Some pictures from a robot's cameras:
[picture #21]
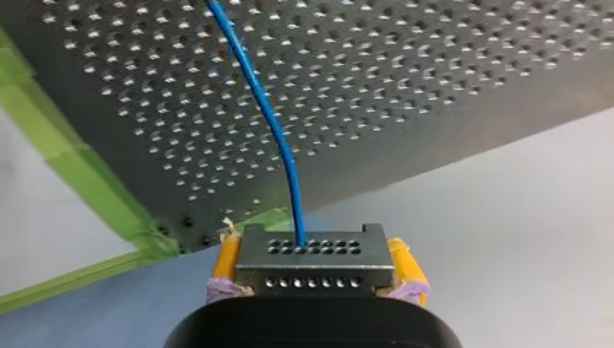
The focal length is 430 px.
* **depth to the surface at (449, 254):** 49 cm
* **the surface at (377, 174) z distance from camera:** 40 cm
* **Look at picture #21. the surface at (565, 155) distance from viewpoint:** 40 cm
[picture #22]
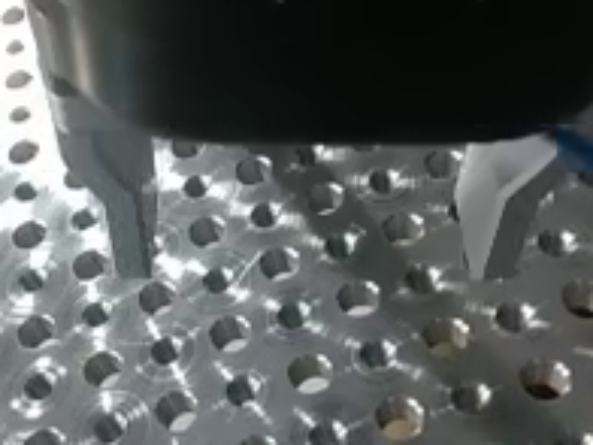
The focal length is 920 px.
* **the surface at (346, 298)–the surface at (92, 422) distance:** 6 cm
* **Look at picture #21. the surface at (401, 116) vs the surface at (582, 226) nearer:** the surface at (401, 116)
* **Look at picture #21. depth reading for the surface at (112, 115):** 34 cm
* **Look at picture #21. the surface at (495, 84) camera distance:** 35 cm
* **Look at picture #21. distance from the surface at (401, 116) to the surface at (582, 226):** 26 cm
